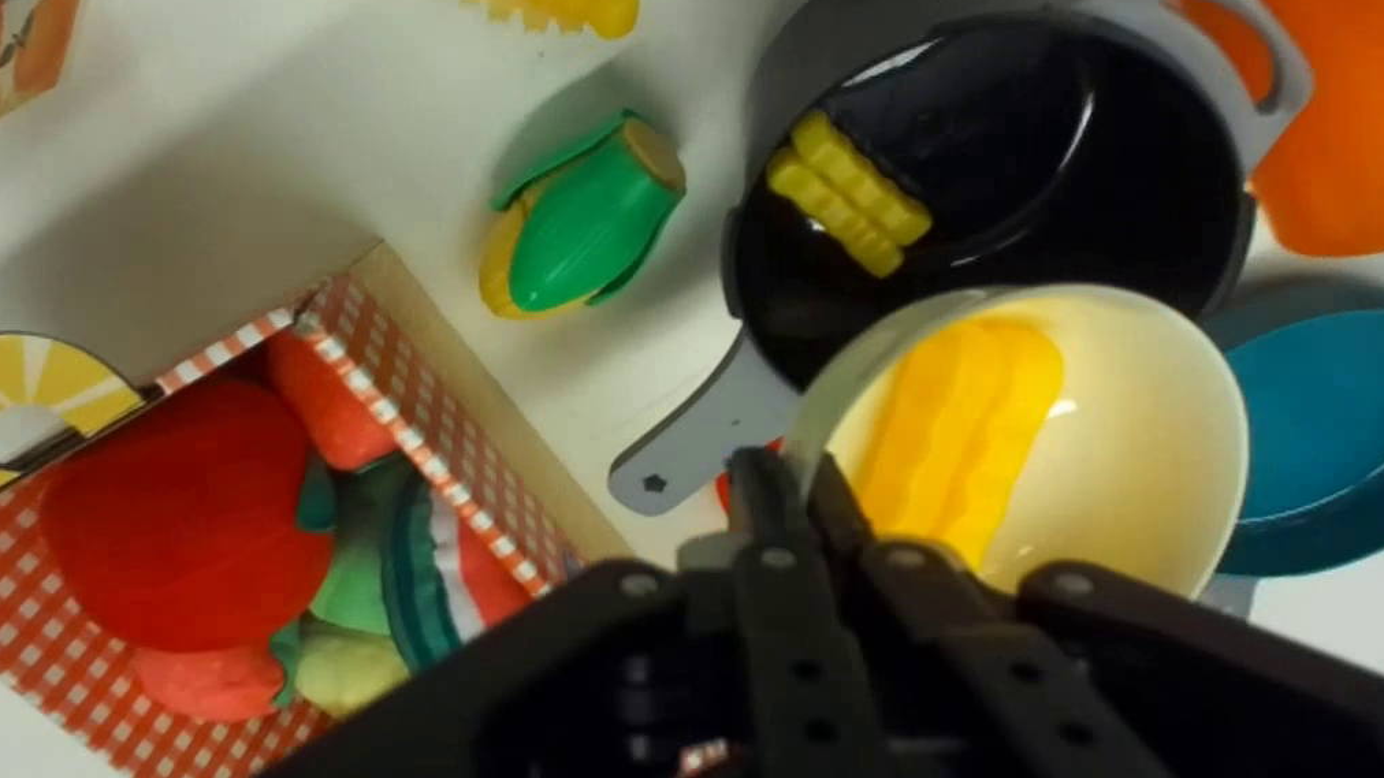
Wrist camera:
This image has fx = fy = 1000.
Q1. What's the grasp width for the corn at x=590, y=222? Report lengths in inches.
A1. About 1.6 inches.

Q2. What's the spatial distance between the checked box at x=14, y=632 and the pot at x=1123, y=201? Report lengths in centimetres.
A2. About 36.9 centimetres.

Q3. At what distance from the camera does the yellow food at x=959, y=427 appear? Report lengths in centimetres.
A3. About 18.2 centimetres.

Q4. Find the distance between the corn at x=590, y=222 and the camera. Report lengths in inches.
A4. About 11.4 inches.

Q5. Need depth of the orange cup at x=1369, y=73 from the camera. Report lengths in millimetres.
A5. About 233 millimetres.

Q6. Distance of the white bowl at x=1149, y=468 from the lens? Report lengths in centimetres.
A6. About 18.1 centimetres.

